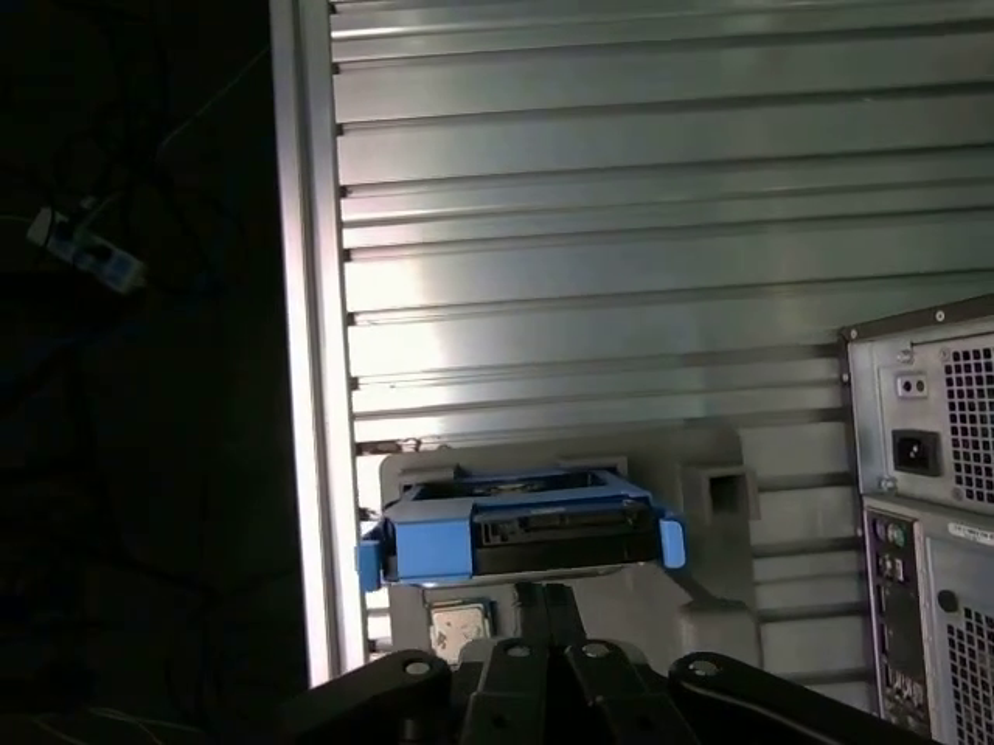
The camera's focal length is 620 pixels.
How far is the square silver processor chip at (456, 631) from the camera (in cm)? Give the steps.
True size: about 3.4 cm
Edge pixels: (430, 633), (491, 630)
Apparent size = sqrt((491 - 430)^2 + (633 - 630)^2) = 61 px
Depth = focal length * true size / apparent size = 620 * 3.4 / 61 = 34.6 cm
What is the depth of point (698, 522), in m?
0.367
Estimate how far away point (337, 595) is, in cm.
37.2
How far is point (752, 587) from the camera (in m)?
0.366
